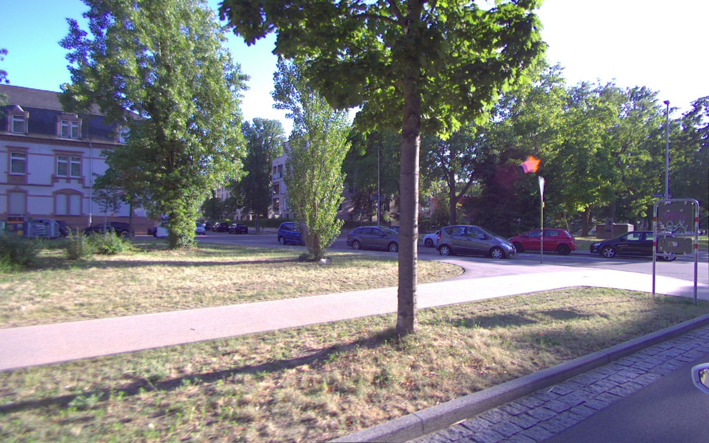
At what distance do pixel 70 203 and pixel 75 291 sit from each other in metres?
39.1

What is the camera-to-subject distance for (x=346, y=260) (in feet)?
40.3

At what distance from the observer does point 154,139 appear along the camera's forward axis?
13720 millimetres

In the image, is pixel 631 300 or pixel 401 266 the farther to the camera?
pixel 631 300

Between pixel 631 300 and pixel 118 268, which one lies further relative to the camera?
pixel 118 268

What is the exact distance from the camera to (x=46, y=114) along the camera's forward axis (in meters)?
36.5

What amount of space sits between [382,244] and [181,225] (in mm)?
10597

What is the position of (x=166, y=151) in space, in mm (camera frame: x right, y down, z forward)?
(-7422, -2721, 14145)

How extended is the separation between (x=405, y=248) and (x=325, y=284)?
14.9 feet

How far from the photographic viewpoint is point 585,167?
28.6m

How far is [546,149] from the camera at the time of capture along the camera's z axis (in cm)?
3002

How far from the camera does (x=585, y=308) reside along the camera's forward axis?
22.6 feet

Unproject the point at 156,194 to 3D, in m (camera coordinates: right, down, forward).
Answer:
(-7.94, -1.12, 14.39)

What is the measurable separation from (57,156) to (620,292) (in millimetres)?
47695

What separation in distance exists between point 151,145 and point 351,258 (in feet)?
28.2

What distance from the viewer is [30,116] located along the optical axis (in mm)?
36009

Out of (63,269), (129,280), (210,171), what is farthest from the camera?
(210,171)

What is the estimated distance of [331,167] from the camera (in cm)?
1157

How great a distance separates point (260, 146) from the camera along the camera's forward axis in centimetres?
5067

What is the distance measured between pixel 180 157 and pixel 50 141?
107 feet

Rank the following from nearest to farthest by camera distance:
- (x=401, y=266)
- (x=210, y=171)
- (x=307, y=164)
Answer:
(x=401, y=266)
(x=307, y=164)
(x=210, y=171)

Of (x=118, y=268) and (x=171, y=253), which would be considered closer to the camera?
(x=118, y=268)

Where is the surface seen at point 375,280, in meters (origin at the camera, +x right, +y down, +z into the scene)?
(0.46, 1.35, 9.14)
